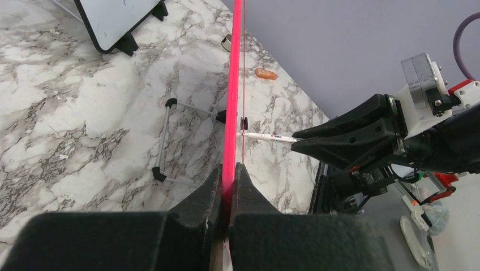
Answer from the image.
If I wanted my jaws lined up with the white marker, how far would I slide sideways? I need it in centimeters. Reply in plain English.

That's 6.7 centimetres right.

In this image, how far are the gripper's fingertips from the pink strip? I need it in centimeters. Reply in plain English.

About 5.3 centimetres from the pink strip.

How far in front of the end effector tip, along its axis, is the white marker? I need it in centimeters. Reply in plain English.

Roughly 13.5 centimetres ahead of the tips.

